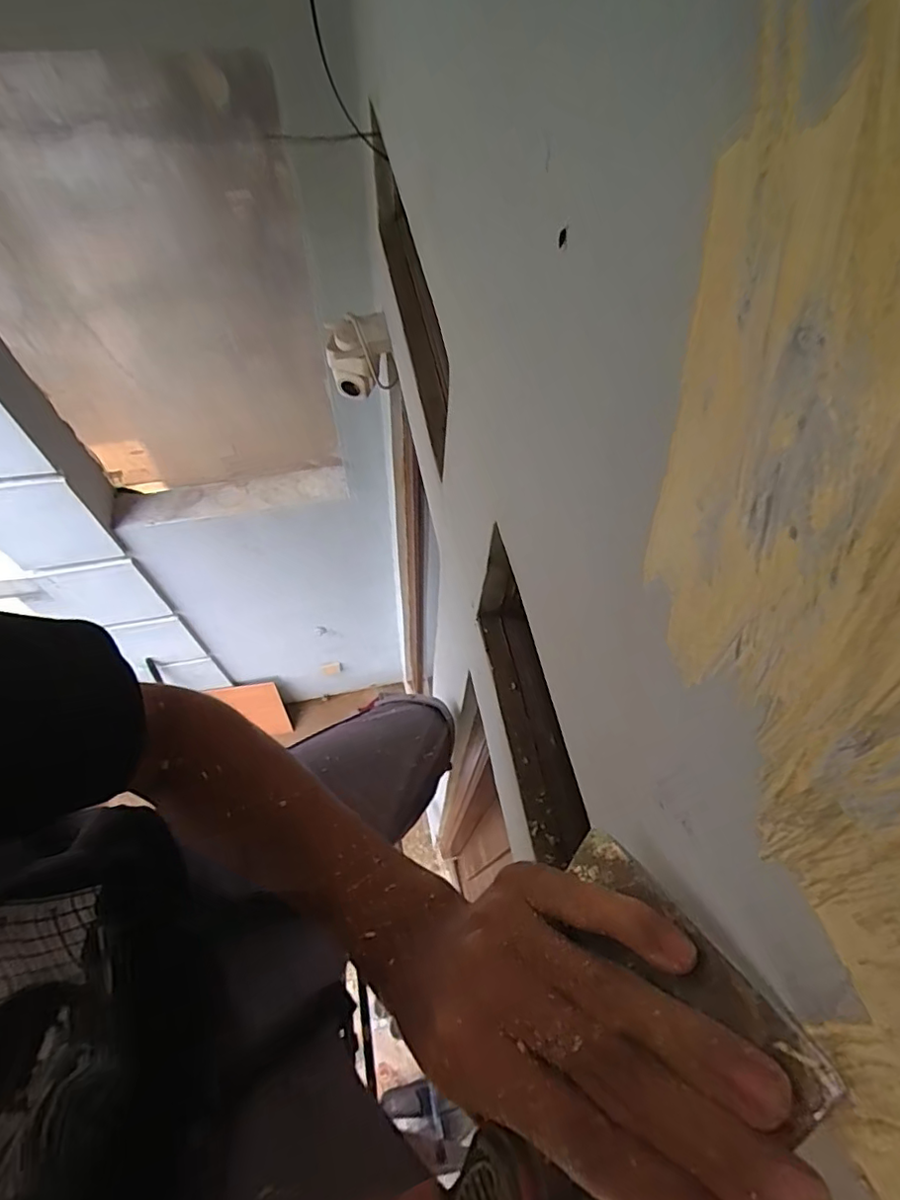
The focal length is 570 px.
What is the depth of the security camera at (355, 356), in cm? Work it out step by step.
Edges: (359, 316), (359, 400)
Physical size ≈ 13.7 cm
Apparent size = 400 - 316 = 84 px
Depth = focal length * physical size / apparent size = 570 * 13.7 / 84 = 93.0 cm
